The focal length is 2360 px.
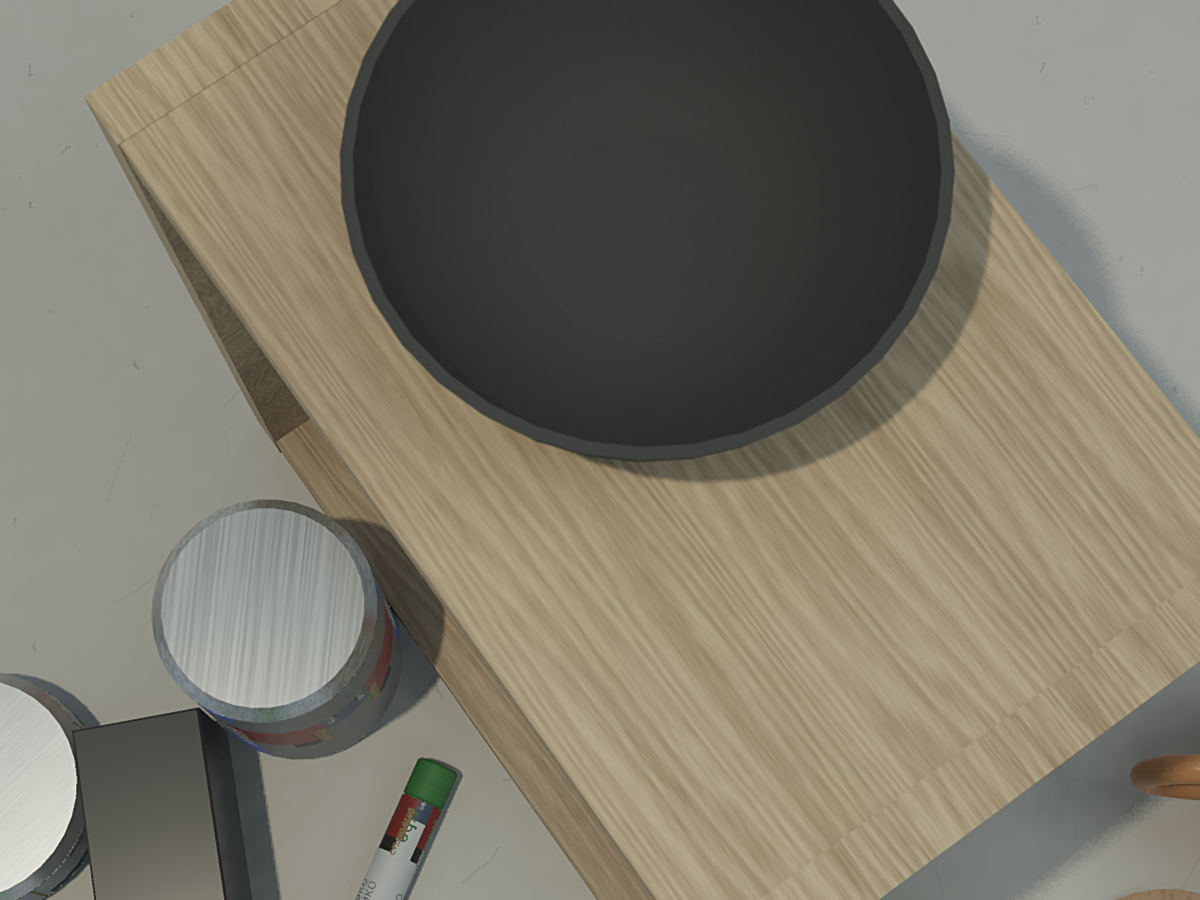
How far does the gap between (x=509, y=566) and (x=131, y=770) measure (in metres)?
0.284

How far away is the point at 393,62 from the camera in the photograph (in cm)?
54.5

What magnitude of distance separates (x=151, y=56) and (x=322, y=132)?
4.8 cm

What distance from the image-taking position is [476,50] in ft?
1.860

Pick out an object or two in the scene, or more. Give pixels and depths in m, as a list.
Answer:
- bowl [647,208]: 0.581 m

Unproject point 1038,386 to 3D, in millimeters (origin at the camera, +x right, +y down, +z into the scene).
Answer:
(107, -15, 574)

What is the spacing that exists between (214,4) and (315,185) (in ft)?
1.241

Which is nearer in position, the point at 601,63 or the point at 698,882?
the point at 698,882

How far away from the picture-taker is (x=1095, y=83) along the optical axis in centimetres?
93.0

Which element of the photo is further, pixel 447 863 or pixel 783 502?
pixel 447 863

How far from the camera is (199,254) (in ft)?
1.908

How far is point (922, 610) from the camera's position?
56.0 centimetres

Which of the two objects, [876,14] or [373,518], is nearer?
[876,14]

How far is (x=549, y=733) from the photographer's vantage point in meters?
0.553

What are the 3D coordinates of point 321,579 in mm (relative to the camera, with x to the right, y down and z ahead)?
(-91, 42, 769)

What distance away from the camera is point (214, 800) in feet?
2.625

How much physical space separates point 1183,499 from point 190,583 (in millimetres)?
341

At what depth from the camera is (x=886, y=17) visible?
0.541 m
